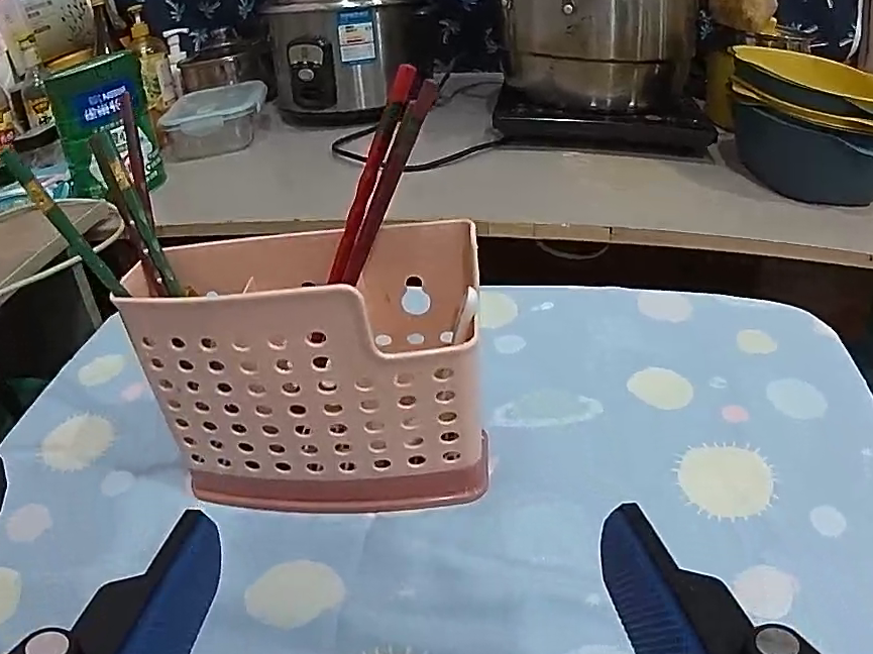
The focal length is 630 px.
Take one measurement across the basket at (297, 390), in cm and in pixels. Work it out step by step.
Real size ≈ 15.8 cm
Edge pixels: (292, 235), (313, 510)
Size in the image = √((313 − 292)² + (510 − 235)²) = 276 px
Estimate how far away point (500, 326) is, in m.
0.488
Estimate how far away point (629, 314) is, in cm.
48.7
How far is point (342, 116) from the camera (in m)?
0.849
